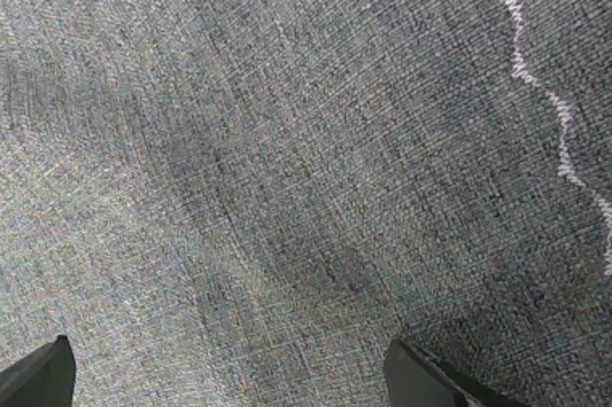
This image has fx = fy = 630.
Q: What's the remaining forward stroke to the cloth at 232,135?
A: 0.052 meters
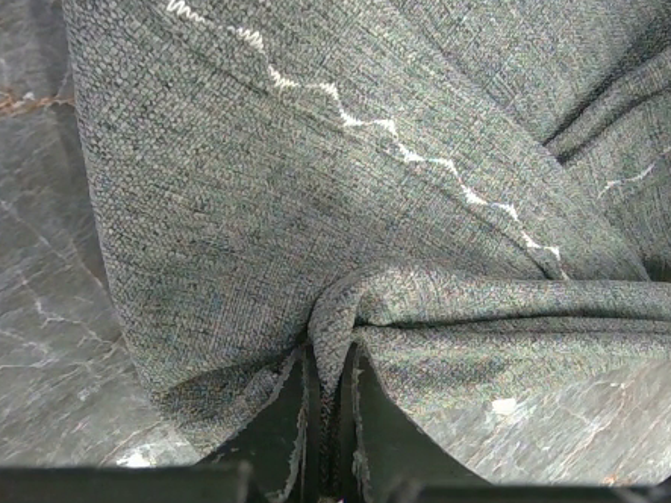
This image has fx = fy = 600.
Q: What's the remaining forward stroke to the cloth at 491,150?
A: 0.046 meters
